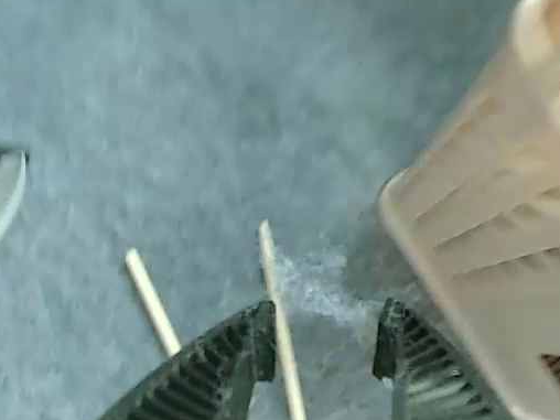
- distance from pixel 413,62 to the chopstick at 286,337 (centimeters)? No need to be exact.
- The distance is about 17 centimeters.
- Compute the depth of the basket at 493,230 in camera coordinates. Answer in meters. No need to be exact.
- About 0.17 meters.
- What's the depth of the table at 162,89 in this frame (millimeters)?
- Maybe 277 millimeters.
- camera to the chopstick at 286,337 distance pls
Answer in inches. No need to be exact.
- 9 inches from the camera.
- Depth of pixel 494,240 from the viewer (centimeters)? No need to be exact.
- 18 centimeters, roughly.
